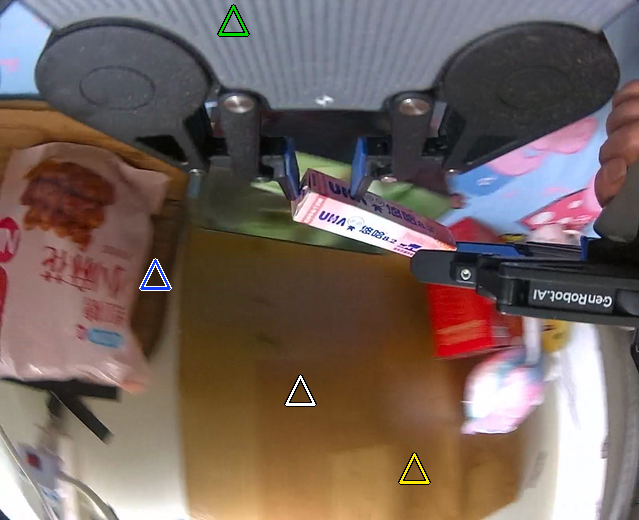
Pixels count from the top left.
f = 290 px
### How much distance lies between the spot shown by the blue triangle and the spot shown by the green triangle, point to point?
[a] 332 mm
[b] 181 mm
[a] 332 mm

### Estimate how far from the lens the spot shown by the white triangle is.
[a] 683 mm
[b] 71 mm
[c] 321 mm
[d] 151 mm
[c] 321 mm

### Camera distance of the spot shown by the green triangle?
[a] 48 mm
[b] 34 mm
[b] 34 mm

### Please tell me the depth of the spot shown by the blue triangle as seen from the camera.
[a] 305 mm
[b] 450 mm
[a] 305 mm

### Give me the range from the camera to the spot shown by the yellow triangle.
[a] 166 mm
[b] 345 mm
[b] 345 mm

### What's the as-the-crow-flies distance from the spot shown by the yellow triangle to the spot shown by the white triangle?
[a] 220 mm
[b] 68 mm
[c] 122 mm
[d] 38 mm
[a] 220 mm

